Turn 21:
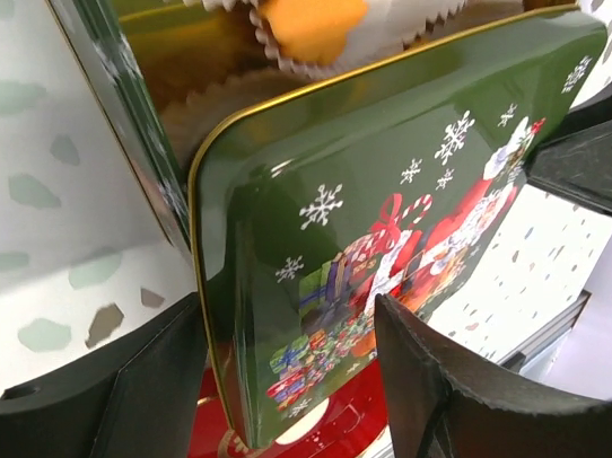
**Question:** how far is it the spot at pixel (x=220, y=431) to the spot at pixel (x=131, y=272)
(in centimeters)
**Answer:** 13.0 cm

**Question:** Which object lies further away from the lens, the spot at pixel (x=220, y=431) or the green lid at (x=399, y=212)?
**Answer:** the spot at pixel (x=220, y=431)

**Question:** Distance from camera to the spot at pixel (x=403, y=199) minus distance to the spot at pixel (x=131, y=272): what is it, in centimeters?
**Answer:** -4.1 cm

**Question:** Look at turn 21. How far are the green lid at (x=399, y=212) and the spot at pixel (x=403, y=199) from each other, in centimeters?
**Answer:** 0.5 cm

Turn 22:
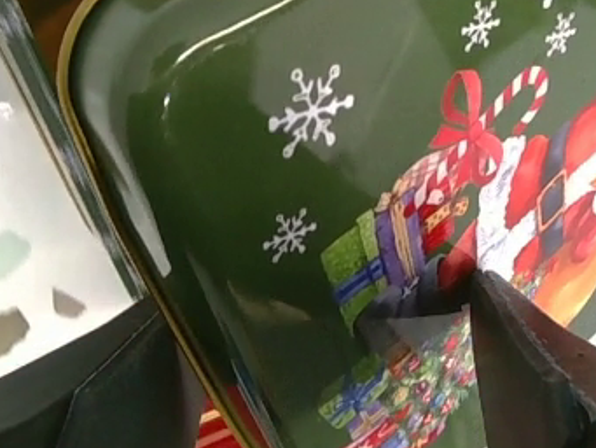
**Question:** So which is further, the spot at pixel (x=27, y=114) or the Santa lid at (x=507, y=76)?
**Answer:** the spot at pixel (x=27, y=114)

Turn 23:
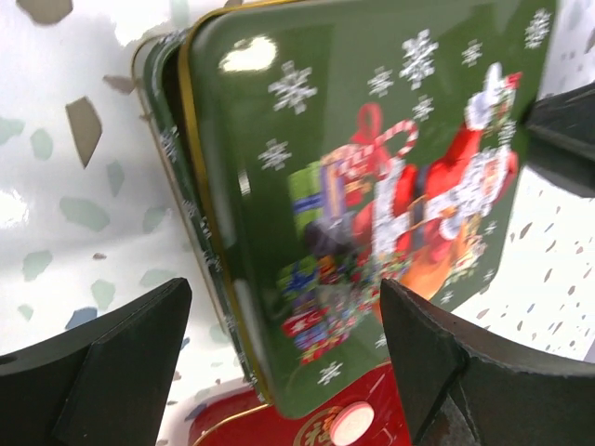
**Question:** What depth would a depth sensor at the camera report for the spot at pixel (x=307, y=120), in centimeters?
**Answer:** 11.0 cm

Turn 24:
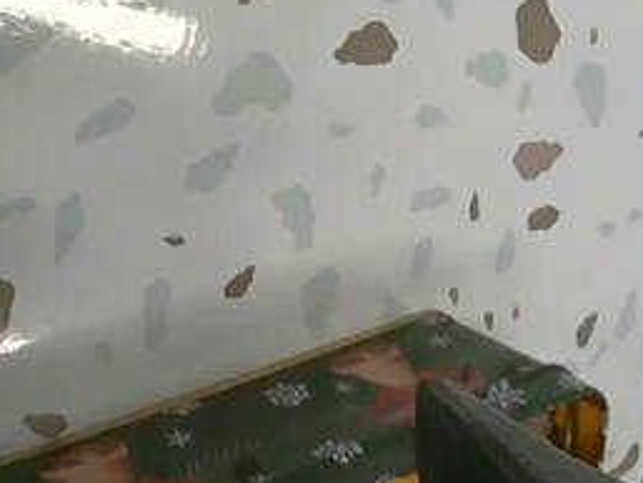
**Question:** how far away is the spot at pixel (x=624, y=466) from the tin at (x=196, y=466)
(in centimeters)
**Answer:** 22.0 cm

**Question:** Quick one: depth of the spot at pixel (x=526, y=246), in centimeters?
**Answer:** 30.6 cm

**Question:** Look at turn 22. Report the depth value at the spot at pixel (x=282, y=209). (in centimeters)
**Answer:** 10.2 cm

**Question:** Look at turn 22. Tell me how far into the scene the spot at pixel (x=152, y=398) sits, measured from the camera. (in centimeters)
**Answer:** 10.9 cm

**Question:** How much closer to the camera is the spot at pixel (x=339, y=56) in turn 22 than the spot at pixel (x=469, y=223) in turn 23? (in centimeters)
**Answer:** 8.7 cm

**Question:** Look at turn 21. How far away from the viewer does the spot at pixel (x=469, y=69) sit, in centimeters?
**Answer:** 11.7 cm

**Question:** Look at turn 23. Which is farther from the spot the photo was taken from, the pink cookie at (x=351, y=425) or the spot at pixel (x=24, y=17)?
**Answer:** the pink cookie at (x=351, y=425)

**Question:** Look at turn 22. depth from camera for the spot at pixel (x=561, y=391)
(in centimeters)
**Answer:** 8.1 cm

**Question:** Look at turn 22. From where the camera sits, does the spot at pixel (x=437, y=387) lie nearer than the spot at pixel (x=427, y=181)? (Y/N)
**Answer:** N

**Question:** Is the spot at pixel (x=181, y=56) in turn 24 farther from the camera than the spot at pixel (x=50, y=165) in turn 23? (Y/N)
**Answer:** Y

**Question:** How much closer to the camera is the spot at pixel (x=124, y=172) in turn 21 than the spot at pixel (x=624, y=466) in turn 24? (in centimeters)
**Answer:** 23.0 cm

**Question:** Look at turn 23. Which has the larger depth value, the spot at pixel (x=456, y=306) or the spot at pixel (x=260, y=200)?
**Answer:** the spot at pixel (x=456, y=306)

